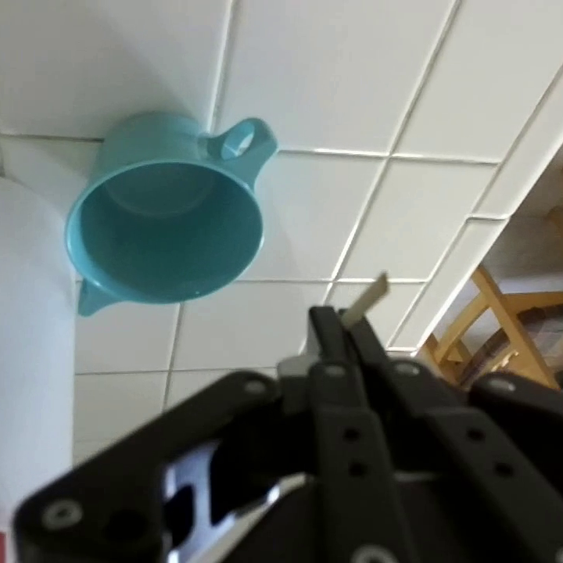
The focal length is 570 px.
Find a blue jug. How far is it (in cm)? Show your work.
Location: (163, 229)
Endpoints: (159, 113), (187, 298)
Size in pixels = √((187 − 159)² + (298 − 113)²) = 187 px
Physical size ≈ 9.7 cm
Distance = focal length × physical size / size in pixels = 570 × 9.7 / 187 = 29.6 cm
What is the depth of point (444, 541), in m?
0.083
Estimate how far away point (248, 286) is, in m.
0.416
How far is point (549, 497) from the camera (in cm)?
8.0
